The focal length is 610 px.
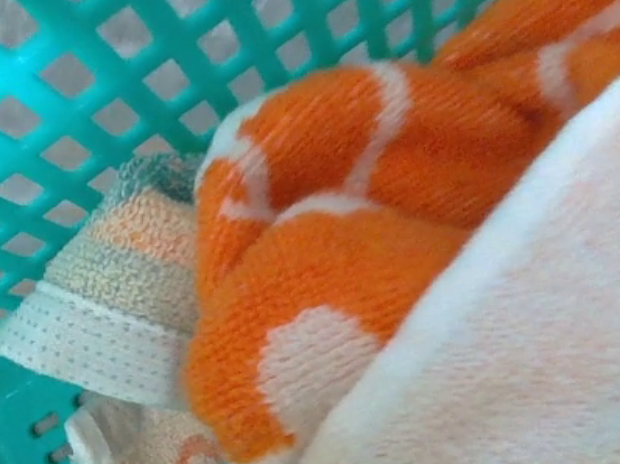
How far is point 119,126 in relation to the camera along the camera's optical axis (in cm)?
11.3

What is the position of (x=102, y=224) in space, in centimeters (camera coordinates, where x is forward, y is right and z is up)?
(10.8, -3.7, 0.1)

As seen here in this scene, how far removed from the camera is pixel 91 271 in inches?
4.16

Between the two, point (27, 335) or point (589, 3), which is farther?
point (589, 3)

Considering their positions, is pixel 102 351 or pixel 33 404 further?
pixel 33 404

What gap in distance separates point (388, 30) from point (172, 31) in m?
0.052

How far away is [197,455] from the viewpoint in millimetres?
132

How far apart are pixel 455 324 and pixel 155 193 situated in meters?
0.058

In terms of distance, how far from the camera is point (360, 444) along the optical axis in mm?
80

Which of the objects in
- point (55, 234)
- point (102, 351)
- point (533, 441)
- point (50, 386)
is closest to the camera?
point (533, 441)

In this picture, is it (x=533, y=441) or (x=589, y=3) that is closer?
(x=533, y=441)

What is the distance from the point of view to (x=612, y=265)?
0.082m

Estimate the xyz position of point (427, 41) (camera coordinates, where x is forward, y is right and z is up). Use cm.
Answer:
(14.2, 2.6, 4.3)

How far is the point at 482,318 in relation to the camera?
3.15 inches

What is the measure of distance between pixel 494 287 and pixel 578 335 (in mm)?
12

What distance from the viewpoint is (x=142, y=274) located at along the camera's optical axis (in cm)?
10.5

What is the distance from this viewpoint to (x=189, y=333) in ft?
0.339

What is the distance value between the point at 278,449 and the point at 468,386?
30 millimetres

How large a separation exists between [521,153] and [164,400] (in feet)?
0.276

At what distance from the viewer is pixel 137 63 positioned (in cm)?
9.9

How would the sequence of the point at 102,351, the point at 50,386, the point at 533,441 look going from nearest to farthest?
the point at 533,441
the point at 102,351
the point at 50,386

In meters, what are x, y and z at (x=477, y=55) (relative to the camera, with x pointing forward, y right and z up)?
(0.137, 0.036, 0.038)
